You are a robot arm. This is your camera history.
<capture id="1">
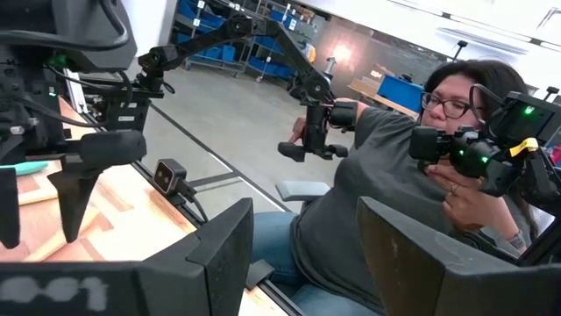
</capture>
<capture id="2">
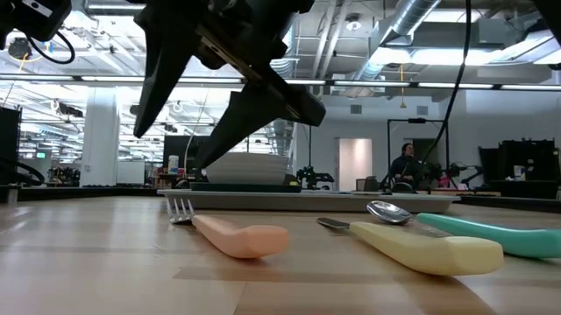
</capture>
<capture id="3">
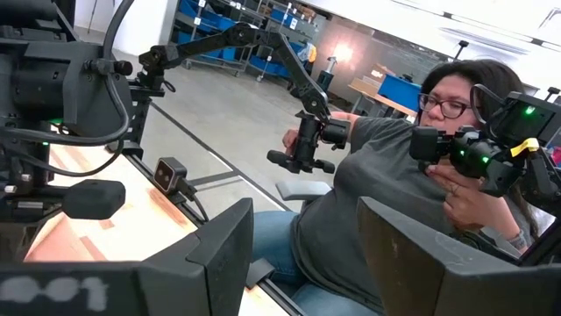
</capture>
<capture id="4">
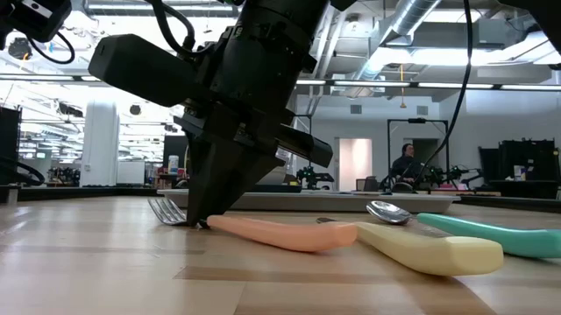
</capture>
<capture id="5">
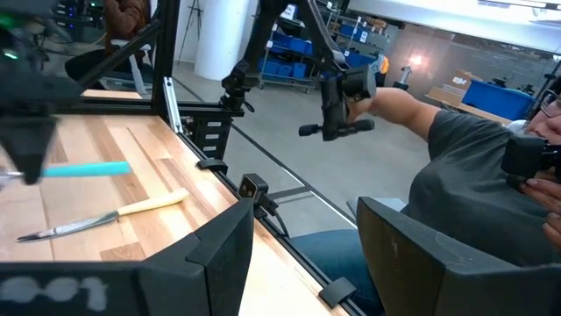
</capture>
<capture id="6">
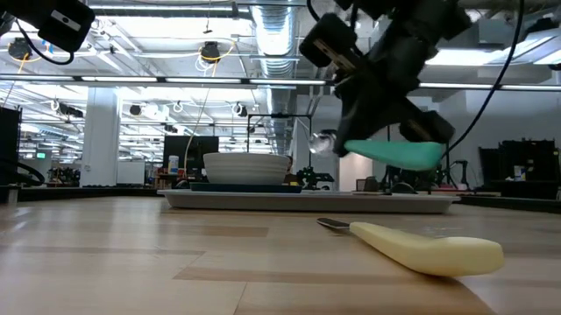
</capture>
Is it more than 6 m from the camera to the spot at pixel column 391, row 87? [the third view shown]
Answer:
no
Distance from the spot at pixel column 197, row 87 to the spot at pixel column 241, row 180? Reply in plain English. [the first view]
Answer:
Around 2.35 m.
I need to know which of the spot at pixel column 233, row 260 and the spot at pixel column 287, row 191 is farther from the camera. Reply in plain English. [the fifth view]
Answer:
The spot at pixel column 287, row 191 is deeper.
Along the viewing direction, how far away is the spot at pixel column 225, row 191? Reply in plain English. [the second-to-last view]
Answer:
Maybe 0.54 m.
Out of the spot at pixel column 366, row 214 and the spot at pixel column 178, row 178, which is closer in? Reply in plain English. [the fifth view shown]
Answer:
The spot at pixel column 366, row 214 is nearer the lens.
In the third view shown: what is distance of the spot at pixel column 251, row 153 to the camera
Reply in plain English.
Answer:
Roughly 2.85 m.
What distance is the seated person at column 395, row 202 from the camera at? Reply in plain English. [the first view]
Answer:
Close to 0.51 m.
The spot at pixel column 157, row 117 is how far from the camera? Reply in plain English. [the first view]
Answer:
Estimated at 2.79 m.
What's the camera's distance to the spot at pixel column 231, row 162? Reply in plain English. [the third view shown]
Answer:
Approximately 2.51 m.
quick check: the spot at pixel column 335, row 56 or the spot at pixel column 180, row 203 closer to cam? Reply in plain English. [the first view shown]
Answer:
Pretty sure it's the spot at pixel column 180, row 203.
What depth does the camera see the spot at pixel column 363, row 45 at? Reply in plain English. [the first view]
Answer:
The depth is 4.38 m.
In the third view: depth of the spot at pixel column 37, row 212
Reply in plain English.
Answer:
Roughly 0.26 m.
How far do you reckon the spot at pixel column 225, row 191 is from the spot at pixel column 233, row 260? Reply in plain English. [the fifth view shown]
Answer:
About 0.47 m apart.
